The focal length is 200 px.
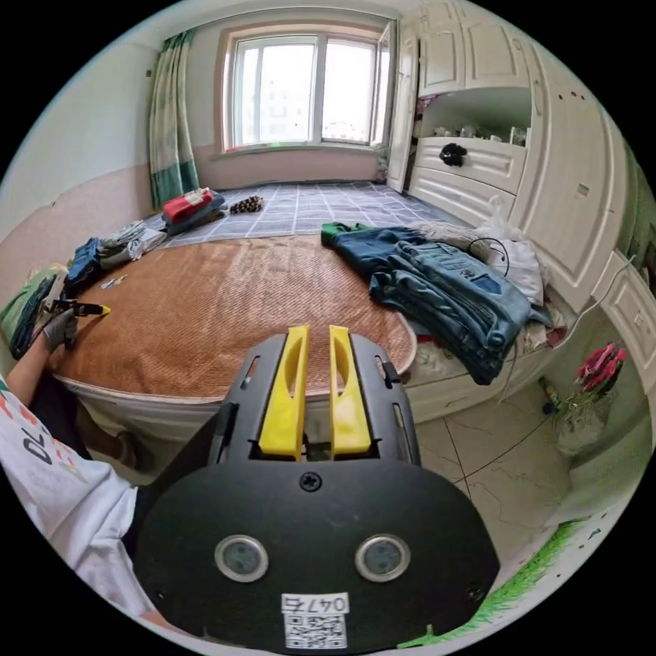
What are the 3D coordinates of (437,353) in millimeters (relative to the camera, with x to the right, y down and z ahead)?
(325, 72, 536)

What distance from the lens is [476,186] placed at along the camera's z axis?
3.285ft

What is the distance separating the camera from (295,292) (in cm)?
67.1

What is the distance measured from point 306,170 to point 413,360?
9.875 ft

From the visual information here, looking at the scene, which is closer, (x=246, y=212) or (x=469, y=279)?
(x=469, y=279)

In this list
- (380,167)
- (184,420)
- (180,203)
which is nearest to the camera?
(184,420)

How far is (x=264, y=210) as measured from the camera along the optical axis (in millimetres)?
1441

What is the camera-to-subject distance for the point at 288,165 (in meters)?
2.234

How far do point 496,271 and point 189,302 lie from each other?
1.257m

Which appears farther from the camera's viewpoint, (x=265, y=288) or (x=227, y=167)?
(x=227, y=167)

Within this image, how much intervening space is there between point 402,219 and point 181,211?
5.335ft

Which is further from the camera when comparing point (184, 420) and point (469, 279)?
point (469, 279)

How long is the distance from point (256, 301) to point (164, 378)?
363mm

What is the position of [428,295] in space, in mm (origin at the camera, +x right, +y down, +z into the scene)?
(299, -100, 551)

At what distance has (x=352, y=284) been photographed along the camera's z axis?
717mm

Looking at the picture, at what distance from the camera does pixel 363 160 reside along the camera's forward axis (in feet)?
7.499

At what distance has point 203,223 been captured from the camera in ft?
3.949

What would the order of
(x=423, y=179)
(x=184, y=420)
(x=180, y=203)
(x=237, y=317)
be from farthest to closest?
(x=423, y=179) > (x=180, y=203) > (x=237, y=317) > (x=184, y=420)

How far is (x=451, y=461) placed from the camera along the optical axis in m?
0.856

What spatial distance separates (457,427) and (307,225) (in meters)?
1.568

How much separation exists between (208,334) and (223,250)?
594 mm

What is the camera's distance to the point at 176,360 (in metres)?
0.438

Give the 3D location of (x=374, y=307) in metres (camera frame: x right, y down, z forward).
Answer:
(0.148, -0.068, 0.630)
